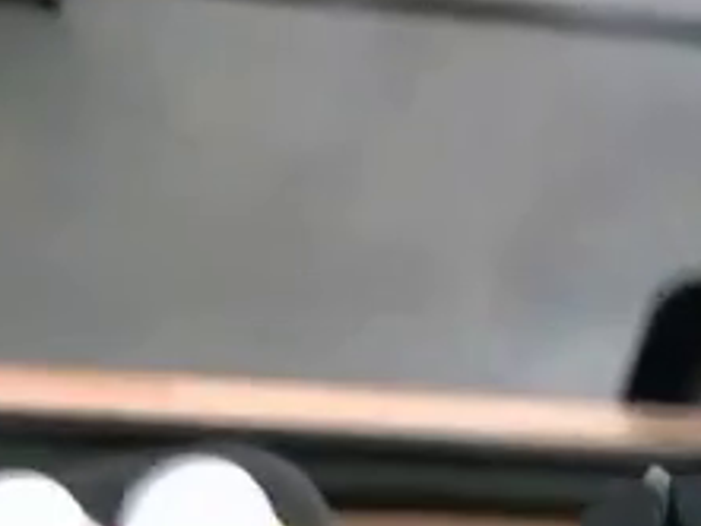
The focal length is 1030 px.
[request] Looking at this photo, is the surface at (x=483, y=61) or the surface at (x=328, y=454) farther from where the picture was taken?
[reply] The surface at (x=483, y=61).
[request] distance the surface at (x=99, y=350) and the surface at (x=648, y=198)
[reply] Around 0.80 meters.
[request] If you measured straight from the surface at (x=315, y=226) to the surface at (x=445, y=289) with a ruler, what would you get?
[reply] Around 0.21 meters.
